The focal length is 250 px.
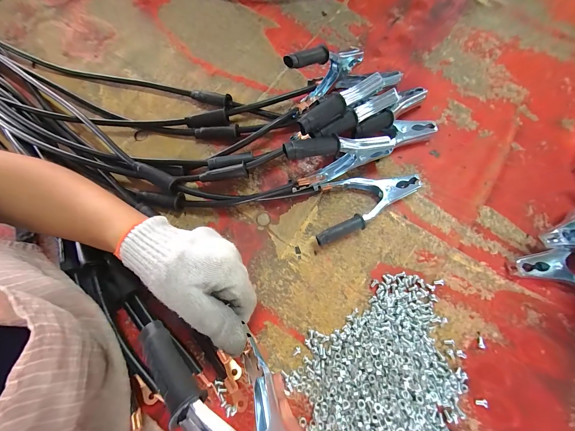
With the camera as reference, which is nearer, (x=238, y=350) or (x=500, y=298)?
(x=238, y=350)

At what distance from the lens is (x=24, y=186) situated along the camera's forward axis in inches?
9.38

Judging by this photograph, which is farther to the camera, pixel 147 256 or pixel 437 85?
pixel 437 85

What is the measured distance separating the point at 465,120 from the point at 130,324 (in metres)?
0.535

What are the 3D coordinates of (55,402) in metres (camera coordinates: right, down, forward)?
(-0.150, 0.121, 0.161)

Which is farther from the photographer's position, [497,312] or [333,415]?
[497,312]

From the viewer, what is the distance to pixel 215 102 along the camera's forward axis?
0.378m

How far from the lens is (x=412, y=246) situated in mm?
318

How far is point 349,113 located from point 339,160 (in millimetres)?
59

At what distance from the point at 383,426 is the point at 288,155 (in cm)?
29.1

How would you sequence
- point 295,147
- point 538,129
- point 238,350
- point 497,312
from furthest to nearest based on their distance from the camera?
point 538,129 → point 497,312 → point 295,147 → point 238,350

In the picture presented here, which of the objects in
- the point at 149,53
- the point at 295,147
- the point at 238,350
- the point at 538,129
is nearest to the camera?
the point at 238,350

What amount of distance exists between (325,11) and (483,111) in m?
0.313

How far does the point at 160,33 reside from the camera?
1.427ft

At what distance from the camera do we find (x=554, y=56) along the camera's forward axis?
15.79 inches

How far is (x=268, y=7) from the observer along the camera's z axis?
0.453 metres

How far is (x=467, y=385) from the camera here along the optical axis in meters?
0.270

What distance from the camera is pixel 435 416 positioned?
0.853 ft

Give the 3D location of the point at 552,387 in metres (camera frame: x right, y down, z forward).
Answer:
(0.289, 0.188, 0.270)

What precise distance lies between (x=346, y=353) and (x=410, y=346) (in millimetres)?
70

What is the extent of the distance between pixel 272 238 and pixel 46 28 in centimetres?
55.8

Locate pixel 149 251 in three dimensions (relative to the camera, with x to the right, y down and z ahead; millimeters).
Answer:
(-115, 30, 207)

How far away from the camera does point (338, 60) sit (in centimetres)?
35.2
